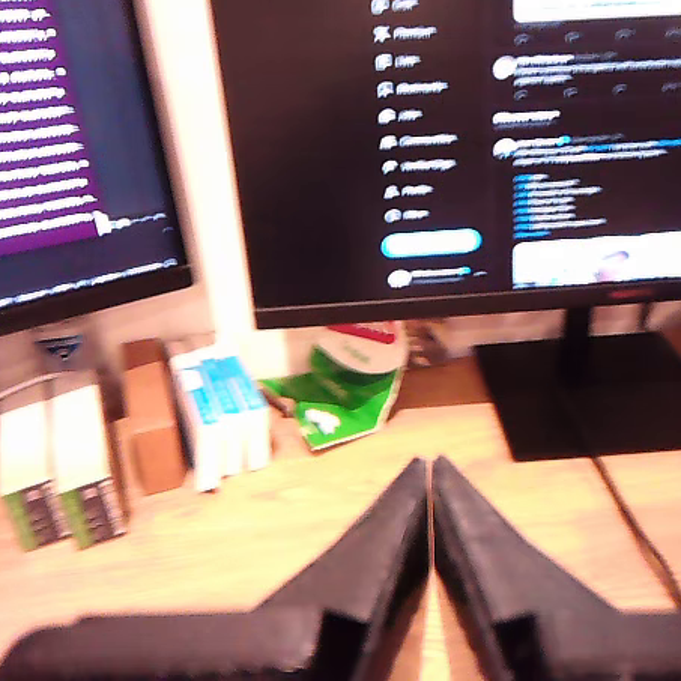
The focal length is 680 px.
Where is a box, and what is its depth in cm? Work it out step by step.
Position in the image: (152, 439)
Opposite edges: (128, 420), (174, 412)
Span in pixels = √((174 − 128)² + (420 − 412)²) = 47 px
Physical span ≈ 3.2 cm
Depth = focal length × physical span / span in pixels = 680 × 3.2 / 47 = 46.3 cm
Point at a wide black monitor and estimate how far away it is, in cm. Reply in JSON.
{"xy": [45, 223], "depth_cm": 46.1}
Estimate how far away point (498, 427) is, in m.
0.559
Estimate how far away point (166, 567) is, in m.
0.432
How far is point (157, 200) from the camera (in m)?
0.504
